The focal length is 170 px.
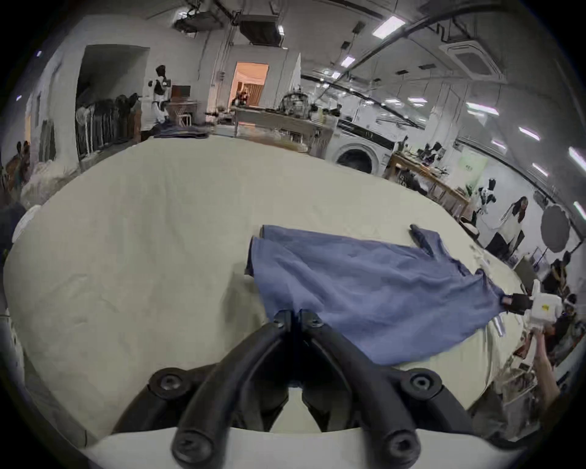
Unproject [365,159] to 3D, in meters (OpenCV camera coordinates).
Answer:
(0.662, -0.690, 1.410)

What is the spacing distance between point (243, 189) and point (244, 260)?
0.735 feet

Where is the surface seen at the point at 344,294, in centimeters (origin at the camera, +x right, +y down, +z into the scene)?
(5.6, 6.5, 17.8)

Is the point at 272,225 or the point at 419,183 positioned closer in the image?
the point at 272,225

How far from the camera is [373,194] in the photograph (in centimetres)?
68.6

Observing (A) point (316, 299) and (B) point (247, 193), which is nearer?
(A) point (316, 299)

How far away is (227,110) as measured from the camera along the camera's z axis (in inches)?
45.58

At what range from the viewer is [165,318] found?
0.156 meters

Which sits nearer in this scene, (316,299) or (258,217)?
(316,299)

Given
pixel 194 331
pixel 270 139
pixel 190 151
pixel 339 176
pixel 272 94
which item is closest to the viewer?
pixel 194 331

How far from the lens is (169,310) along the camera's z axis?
0.165m

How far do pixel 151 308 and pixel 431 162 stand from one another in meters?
5.074

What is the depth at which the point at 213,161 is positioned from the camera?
502 millimetres

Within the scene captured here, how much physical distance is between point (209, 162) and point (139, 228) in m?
0.346

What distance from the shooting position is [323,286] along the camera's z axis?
6.79 inches

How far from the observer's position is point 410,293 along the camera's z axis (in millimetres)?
202

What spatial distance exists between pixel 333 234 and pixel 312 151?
1483 millimetres

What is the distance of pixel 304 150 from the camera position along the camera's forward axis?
164.1 centimetres

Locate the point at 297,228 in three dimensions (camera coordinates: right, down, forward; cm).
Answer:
(0.9, -1.4, 35.0)

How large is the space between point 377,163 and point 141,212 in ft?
5.559

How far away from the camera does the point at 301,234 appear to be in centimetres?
30.5

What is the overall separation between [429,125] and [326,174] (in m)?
7.280

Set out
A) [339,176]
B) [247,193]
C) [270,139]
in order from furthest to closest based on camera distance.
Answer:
[270,139], [339,176], [247,193]
